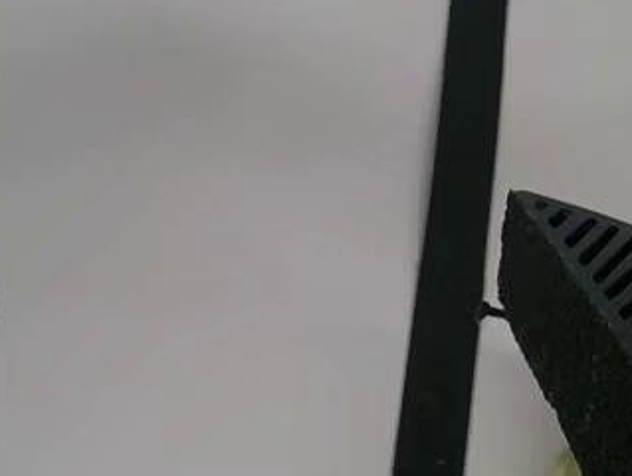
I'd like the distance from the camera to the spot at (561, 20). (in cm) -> 32.0
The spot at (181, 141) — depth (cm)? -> 29.9
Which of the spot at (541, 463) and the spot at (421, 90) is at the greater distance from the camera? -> spot at (421, 90)
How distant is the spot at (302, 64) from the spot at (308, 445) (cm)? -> 14.7
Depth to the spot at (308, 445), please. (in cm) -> 26.6
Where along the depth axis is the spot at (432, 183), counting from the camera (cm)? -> 29.7
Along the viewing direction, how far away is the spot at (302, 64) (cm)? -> 31.0
